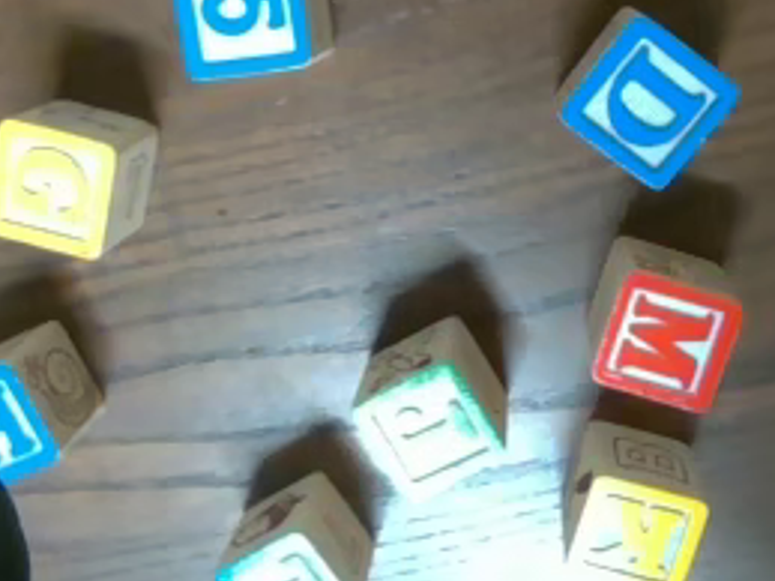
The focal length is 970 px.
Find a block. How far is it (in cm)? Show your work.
Pixel: (73, 166)
Opposite edges: (52, 250), (88, 105)
Span in the image = sqrt((88 - 52)**2 + (250 - 105)**2) = 149 px
Actual span ~ 3.8 cm
Distance from the camera = focal length * actual span / span in the image = 970 * 3.8 / 149 = 24.7 cm
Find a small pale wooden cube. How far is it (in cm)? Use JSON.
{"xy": [291, 573], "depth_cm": 25.7}
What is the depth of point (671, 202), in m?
0.257
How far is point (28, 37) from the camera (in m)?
0.261
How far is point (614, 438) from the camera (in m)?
0.264
